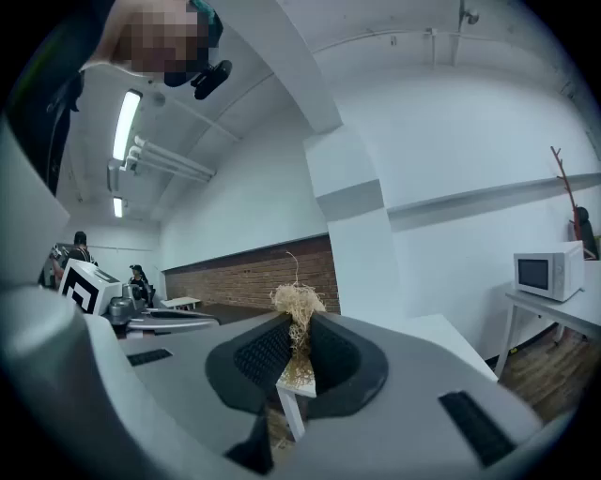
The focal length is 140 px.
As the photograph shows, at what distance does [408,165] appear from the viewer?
31.31 inches

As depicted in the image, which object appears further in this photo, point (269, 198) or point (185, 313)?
point (269, 198)

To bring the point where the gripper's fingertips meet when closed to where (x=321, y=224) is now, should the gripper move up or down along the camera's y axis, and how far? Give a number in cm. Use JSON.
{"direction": "up", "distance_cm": 18.3}

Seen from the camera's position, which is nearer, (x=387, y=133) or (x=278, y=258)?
(x=387, y=133)

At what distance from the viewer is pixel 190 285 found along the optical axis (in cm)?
229.5

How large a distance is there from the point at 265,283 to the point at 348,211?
43.64 inches

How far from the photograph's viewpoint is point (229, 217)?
63.93 inches

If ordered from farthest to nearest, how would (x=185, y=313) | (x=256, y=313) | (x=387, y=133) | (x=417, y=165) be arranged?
(x=256, y=313) > (x=387, y=133) > (x=417, y=165) > (x=185, y=313)

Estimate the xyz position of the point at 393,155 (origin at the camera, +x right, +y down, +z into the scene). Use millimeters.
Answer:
(686, -642, 849)

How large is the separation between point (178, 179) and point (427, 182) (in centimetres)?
384.1

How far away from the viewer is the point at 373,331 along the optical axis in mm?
66

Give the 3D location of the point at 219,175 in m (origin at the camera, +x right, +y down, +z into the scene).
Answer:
(-1.266, -1.008, 1.886)

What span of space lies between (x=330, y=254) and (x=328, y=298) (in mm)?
380

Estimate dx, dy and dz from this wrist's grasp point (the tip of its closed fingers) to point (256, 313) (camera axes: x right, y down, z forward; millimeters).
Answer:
(-447, 682, 1204)

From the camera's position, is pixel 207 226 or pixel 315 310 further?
pixel 207 226

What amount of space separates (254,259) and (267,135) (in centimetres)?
154.0

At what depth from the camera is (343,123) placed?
0.84 metres

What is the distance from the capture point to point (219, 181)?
1.86 meters

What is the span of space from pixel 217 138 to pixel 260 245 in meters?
1.87

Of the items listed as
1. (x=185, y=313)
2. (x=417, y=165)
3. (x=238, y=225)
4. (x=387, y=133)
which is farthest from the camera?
(x=238, y=225)

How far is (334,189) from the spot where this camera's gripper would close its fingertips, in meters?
0.85

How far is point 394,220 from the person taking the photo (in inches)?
37.40

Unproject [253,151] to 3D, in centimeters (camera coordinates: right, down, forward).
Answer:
(-62.3, -115.4, 158.5)

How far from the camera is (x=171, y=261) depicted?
2618mm

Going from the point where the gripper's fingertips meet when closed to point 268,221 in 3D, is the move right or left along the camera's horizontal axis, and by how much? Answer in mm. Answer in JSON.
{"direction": "left", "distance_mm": 316}

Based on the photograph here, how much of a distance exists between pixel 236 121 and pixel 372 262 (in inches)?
93.35

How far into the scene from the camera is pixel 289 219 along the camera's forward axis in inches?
48.24
